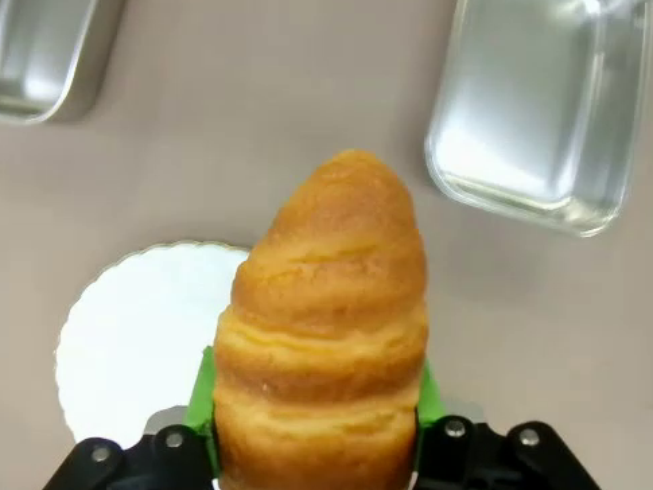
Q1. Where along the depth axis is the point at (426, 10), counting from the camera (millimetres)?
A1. 289 millimetres

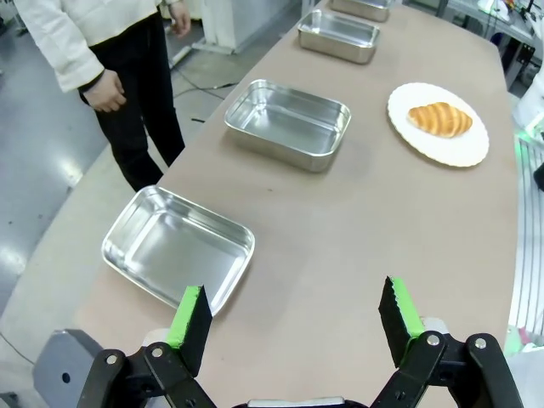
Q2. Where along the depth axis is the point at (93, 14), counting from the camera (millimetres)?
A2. 541 millimetres

